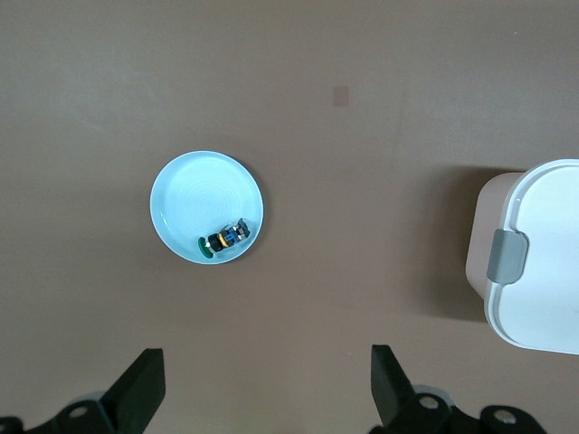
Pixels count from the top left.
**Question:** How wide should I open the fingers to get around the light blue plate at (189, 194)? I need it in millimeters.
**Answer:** 187 millimeters.

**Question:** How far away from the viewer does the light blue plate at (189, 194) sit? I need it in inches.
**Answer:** 22.7 inches.

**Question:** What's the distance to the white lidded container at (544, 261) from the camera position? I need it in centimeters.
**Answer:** 41.6 centimeters.

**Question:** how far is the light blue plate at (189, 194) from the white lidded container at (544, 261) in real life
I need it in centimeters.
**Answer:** 50.6 centimeters.

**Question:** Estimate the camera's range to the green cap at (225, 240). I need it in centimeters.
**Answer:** 55.0 centimeters.

